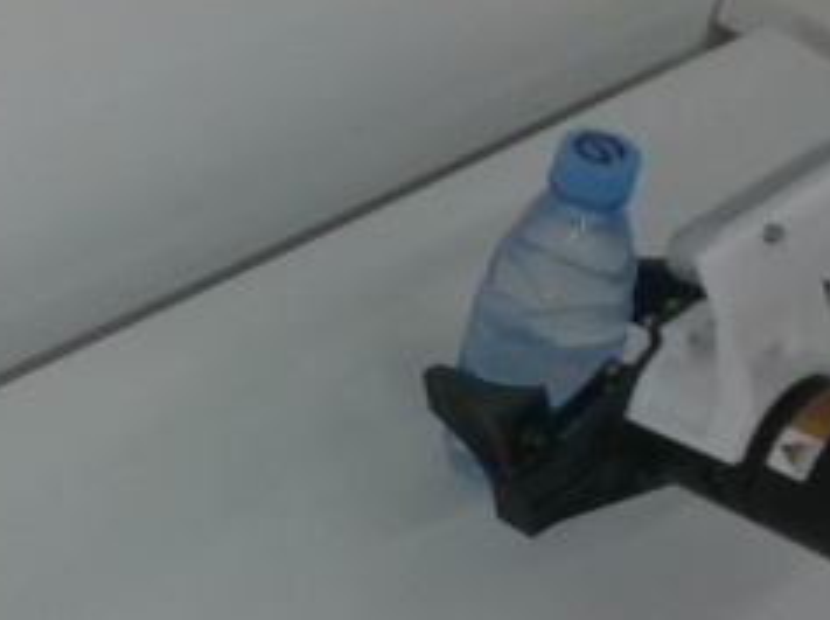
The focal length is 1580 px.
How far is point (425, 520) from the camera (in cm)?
67.9
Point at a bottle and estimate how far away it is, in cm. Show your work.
Pixel: (548, 331)
Edge pixels: (527, 383), (616, 139)
Size in the image = √((616 − 527)² + (383 − 139)²) = 260 px
Actual size ≈ 10.5 cm
Depth = focal length × actual size / size in the image = 1580 × 10.5 / 260 = 63.8 cm
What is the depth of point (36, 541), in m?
0.671
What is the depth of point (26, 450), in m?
0.706
